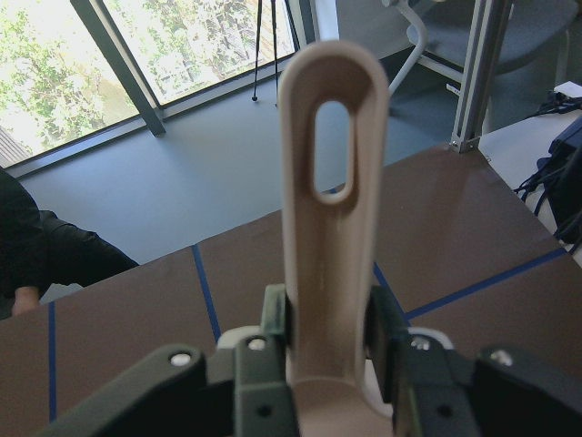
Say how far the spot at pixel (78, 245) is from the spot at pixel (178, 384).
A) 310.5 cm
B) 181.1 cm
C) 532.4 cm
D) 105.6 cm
D) 105.6 cm
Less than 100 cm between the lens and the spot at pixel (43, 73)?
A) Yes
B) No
B) No
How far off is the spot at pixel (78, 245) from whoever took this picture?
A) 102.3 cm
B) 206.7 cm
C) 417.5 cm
A) 102.3 cm
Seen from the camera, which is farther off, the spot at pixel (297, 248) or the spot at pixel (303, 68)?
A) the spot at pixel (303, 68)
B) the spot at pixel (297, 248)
B) the spot at pixel (297, 248)
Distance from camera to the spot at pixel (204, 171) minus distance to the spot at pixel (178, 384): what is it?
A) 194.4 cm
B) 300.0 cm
A) 194.4 cm
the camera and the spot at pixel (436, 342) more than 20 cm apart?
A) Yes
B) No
B) No
